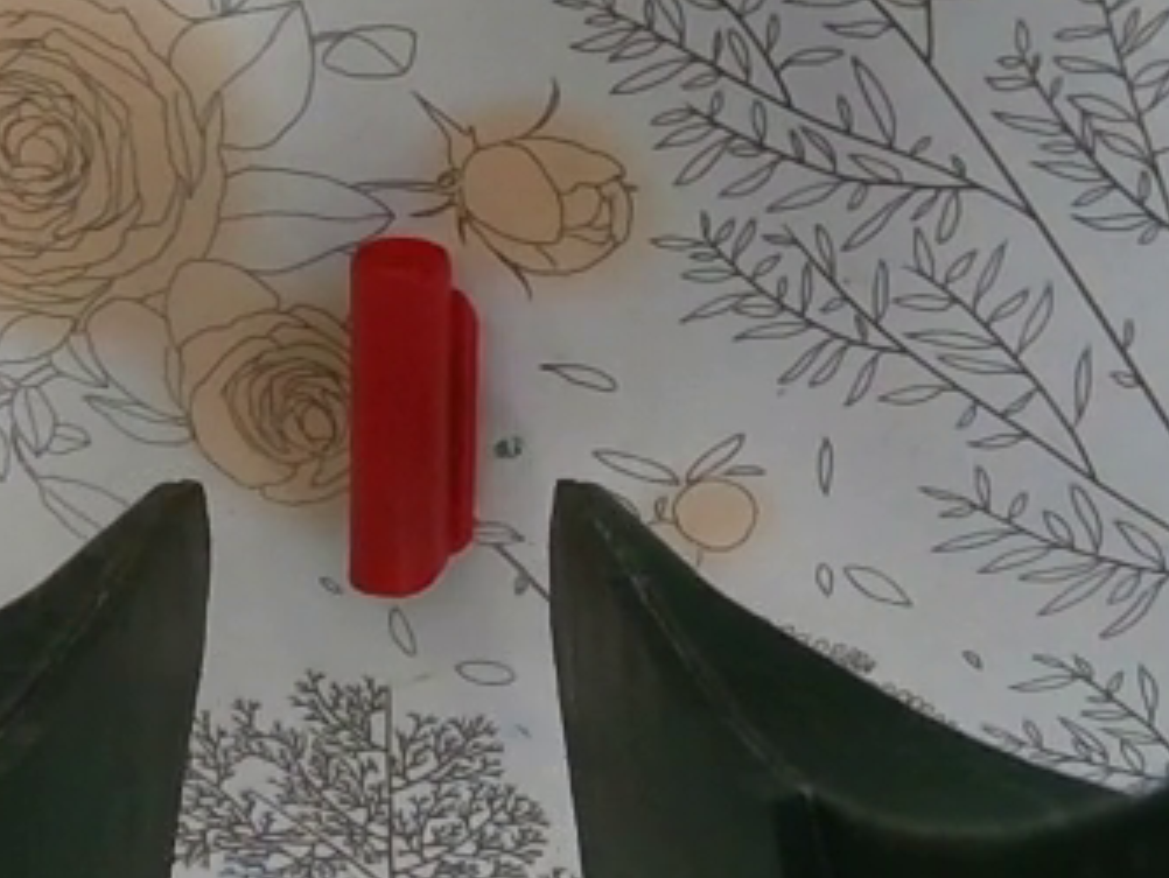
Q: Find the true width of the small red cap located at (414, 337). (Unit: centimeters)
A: 1.4 cm, roughly.
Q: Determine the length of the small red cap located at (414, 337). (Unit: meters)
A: It's 0.042 m long.
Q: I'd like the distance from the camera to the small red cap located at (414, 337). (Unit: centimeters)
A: That's 15.2 cm.
